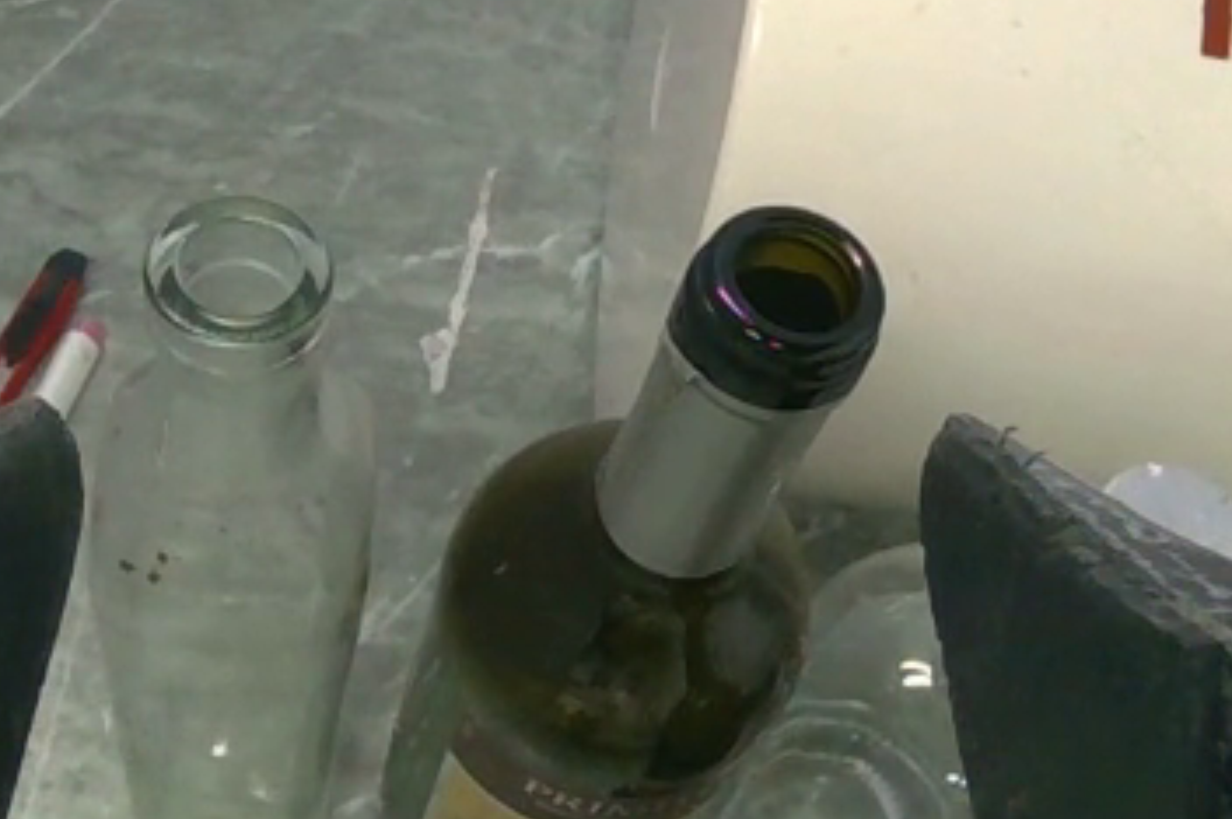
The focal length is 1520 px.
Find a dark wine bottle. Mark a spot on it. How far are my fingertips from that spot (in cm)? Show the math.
Where the fingertips would meet: pixel (493, 439), depth ~ 14.9 cm
Dark wine bottle: pixel (607, 663), depth ~ 27.3 cm
Forward = object depth - fingertip depth = 27.3 - 14.9 = 12.4 cm
Right of the fingertips ~ 1.5 cm
Down from the fingertips ~ 5.5 cm
Distance = sqrt(forward**2 + right**2 + down**2) = sqrt(12.4**2 + 1.5**2 + 5.5**2) = 13.6 cm
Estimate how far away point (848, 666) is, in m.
0.41
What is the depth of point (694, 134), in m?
0.38
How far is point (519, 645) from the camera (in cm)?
27.8
